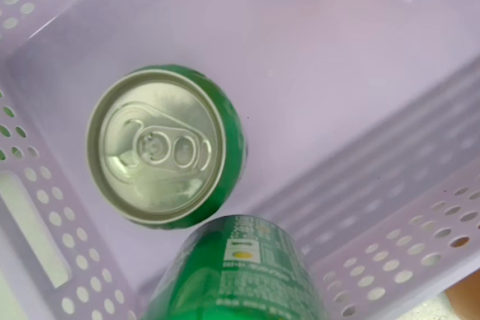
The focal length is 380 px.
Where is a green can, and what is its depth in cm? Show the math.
Location: (164, 148)
Opposite edges: (104, 92), (226, 199)
Apparent size = sqrt((226 - 104)^2 + (199 - 92)^2) = 162 px
Actual size: about 5.9 cm
Distance from the camera = focal length * actual size / apparent size = 380 * 5.9 / 162 = 13.8 cm
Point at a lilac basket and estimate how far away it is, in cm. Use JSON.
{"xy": [444, 111], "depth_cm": 22.8}
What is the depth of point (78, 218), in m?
0.246
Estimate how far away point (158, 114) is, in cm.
14.0
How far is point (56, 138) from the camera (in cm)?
25.5
